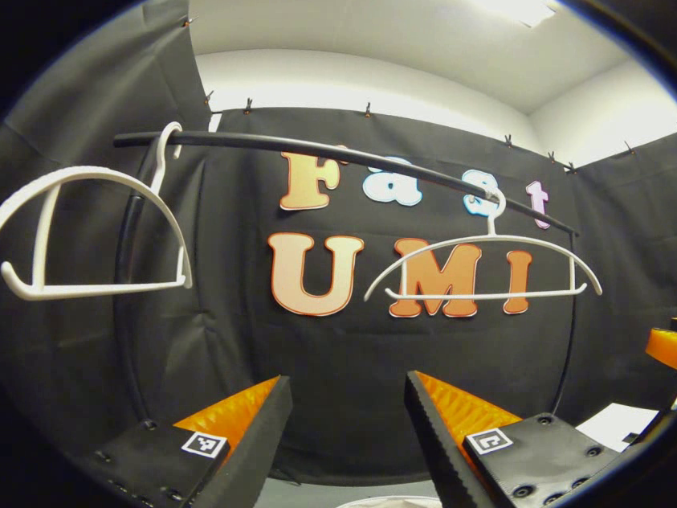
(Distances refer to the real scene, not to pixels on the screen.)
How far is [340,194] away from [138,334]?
0.879 metres

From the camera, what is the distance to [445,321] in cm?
81.9

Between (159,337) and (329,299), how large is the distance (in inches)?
23.18

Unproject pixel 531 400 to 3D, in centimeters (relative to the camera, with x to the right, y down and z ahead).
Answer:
(81.4, 69.9, 67.6)

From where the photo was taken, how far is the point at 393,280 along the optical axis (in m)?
0.868

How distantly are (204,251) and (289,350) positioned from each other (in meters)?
0.502

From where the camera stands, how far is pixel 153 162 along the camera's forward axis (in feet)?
0.675

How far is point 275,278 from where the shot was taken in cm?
87.9

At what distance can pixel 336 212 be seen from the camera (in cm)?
93.6

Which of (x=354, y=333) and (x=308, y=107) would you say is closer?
(x=354, y=333)

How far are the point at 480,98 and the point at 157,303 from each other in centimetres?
287.9

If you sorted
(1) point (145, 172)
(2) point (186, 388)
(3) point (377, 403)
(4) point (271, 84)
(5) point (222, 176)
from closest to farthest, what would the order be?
1. (1) point (145, 172)
2. (2) point (186, 388)
3. (3) point (377, 403)
4. (5) point (222, 176)
5. (4) point (271, 84)

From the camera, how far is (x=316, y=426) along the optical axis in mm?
756

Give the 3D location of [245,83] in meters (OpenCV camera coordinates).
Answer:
(-0.621, -1.279, 1.260)

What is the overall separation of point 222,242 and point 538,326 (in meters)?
1.316

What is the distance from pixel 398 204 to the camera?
0.962 m

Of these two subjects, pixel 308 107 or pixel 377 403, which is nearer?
pixel 377 403

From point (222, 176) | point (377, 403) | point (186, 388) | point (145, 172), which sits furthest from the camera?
point (222, 176)

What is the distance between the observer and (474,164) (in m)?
1.041

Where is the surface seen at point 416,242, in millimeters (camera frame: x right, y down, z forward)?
(290, -50, 925)

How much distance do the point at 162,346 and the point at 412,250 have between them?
93.6 centimetres

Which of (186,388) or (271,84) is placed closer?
(186,388)

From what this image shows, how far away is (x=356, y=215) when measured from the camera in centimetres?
93.7
